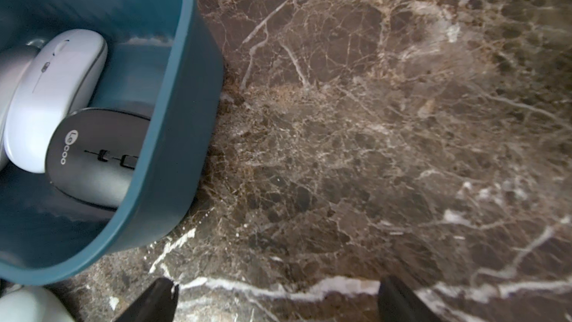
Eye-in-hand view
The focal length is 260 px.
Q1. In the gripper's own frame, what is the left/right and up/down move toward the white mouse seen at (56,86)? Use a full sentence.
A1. The gripper should go 16.1 centimetres to the left and 4.1 centimetres up.

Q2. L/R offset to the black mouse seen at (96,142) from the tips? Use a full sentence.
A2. To line the gripper up with the black mouse seen at (96,142), it needs to move 10.6 centimetres to the left.

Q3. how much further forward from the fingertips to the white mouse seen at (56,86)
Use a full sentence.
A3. Along the gripper's pointing direction, the white mouse seen at (56,86) lies ahead of the fingertips by 12.2 centimetres.

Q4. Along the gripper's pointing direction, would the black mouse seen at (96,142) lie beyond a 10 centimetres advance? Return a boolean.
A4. False

